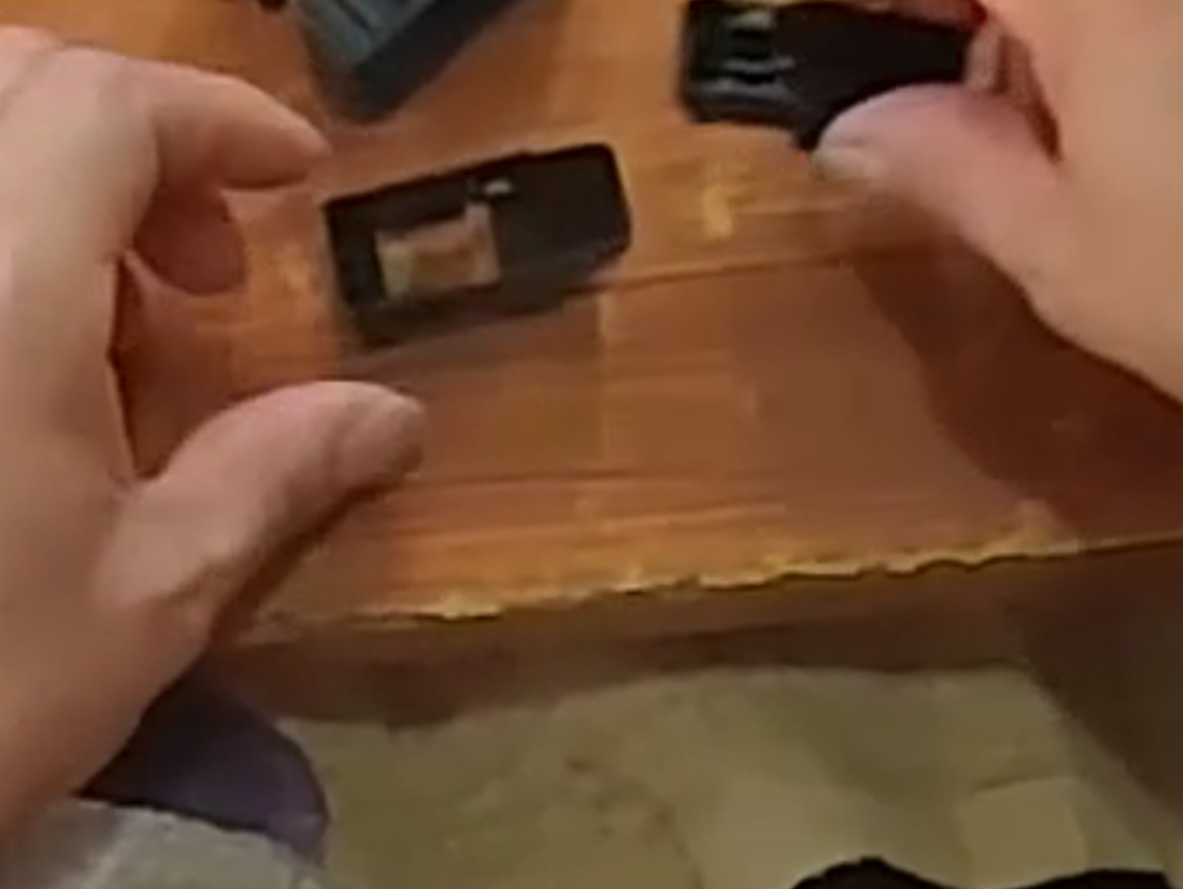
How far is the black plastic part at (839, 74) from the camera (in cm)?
37.6
